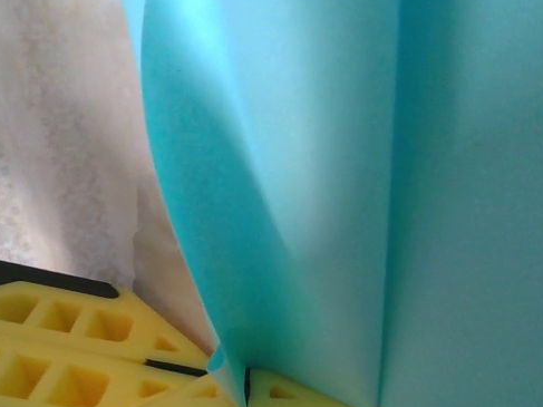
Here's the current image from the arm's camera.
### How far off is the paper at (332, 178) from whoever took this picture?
61 mm

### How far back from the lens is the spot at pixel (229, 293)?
76 mm

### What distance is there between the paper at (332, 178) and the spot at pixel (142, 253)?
74 mm

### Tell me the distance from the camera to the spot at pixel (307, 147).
62 mm

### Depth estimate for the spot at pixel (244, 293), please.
75 mm

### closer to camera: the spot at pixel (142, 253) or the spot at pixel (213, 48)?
the spot at pixel (213, 48)

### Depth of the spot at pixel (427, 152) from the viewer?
52 mm

